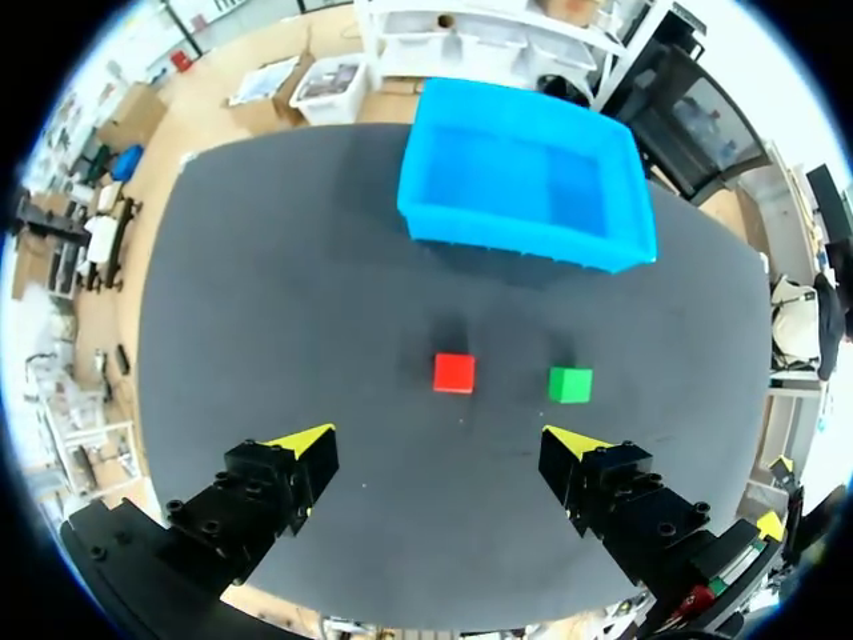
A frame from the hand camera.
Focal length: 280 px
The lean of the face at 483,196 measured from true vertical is 90°.
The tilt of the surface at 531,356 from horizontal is 0°.
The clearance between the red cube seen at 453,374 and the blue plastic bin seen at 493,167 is 95 mm.
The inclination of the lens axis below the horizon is 85°.
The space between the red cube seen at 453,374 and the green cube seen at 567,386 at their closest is 78 mm.
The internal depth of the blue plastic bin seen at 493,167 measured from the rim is 69 mm.
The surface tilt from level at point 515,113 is 87°.
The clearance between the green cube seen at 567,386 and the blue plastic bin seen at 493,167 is 95 mm.
